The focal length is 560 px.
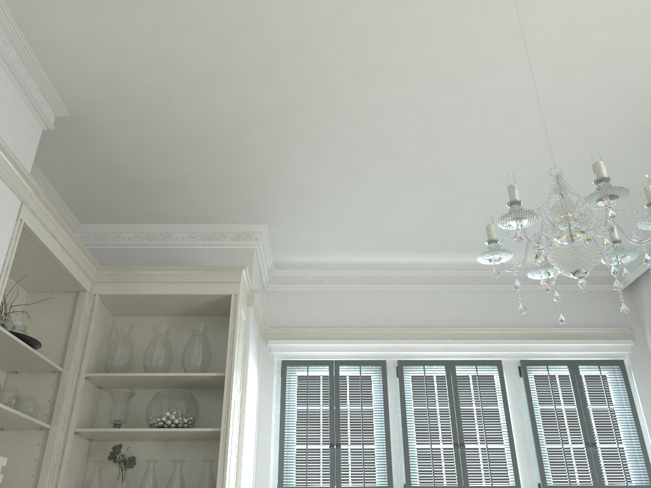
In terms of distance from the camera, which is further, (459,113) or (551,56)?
(459,113)

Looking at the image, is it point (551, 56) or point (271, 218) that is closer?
point (551, 56)

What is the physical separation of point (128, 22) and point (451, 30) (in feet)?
4.94

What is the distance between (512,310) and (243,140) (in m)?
2.87

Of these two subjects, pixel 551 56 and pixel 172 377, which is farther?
pixel 172 377

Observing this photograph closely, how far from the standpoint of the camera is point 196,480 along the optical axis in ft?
11.4

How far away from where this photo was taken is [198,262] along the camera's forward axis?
420cm

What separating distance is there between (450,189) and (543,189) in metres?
0.64

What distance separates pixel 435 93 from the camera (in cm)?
304

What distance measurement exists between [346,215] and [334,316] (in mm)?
1086

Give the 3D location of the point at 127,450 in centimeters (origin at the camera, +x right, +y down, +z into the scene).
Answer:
(-121, 126, 345)

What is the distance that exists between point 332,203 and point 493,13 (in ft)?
5.84

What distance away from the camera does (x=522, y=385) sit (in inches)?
182

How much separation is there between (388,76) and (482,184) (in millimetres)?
1245

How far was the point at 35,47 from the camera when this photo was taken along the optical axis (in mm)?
2744

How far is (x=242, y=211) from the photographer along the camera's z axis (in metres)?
4.10

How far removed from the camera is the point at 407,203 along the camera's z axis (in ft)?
13.2

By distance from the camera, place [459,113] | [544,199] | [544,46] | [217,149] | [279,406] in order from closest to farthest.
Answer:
[544,46] → [459,113] → [217,149] → [544,199] → [279,406]

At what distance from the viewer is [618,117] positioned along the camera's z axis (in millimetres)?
3220

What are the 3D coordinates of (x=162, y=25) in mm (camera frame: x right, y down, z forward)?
(-761, -1020, 2633)

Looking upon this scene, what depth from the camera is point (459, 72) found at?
2.90 metres

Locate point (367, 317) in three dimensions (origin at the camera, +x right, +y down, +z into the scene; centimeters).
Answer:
(36, 63, 486)

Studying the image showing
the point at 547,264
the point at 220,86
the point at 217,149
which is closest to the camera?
the point at 547,264
